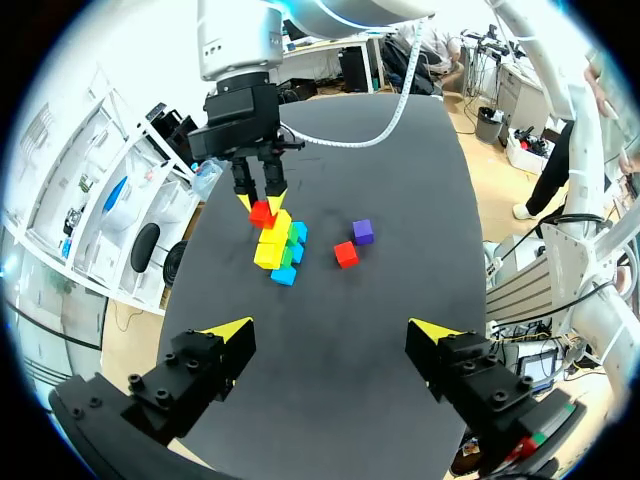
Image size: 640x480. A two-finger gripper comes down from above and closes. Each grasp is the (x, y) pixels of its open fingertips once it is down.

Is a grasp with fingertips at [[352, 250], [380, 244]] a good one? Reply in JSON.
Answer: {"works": false, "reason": "slips"}

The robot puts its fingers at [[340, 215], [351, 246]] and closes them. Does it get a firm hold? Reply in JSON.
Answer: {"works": false, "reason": "slips"}

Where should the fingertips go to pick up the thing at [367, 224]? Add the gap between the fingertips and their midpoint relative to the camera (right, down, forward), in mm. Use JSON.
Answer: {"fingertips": [[350, 237], [377, 232]], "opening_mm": 50, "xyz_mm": [60, -17, 367]}

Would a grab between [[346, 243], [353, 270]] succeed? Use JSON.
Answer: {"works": true}

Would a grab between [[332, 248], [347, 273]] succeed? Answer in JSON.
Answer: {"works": true}

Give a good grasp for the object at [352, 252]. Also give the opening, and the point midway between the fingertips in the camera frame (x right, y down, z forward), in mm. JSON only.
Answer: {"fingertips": [[333, 262], [361, 252]], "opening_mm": 51, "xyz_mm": [30, 22, 356]}

